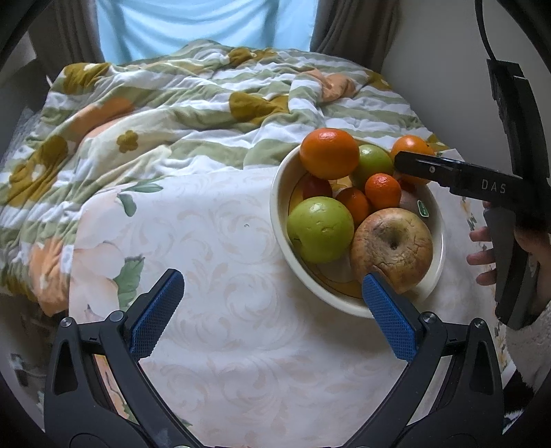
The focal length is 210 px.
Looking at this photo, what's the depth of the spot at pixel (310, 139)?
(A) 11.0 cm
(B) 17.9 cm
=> (B)
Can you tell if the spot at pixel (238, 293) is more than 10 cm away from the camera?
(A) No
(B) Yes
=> (B)
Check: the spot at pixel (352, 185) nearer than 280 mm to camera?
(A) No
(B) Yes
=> (B)
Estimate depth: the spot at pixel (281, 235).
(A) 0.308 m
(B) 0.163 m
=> (B)
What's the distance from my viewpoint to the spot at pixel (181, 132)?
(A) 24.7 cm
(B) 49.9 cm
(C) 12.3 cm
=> (B)
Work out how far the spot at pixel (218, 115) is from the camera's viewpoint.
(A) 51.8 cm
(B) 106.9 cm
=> (A)
